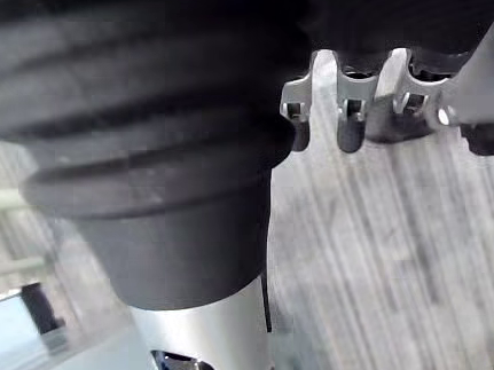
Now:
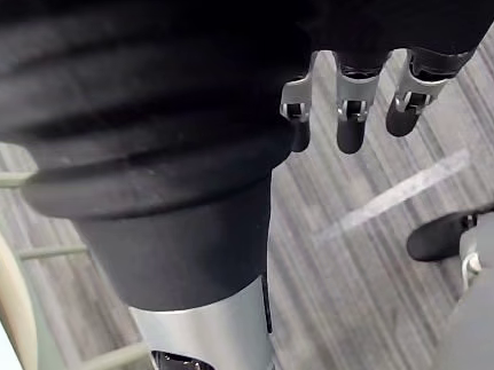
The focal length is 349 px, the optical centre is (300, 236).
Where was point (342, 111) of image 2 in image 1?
on the gripper
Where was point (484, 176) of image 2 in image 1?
hidden
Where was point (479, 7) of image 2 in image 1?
on the gripper
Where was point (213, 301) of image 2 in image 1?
on the gripper
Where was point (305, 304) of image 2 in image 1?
hidden
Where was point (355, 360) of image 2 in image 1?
[283, 254]
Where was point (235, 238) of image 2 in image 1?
on the gripper
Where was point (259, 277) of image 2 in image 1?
on the gripper
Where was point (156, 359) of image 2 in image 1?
on the gripper
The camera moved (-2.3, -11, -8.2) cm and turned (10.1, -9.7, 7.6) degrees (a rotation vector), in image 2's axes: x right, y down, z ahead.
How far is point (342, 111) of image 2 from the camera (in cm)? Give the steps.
Same point in image 1: it moves with the camera, so can't triangulate
Depth: about 16.7 cm
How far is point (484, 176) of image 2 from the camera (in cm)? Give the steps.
Same point in image 1: hidden, so can't triangulate
Depth: about 57.8 cm
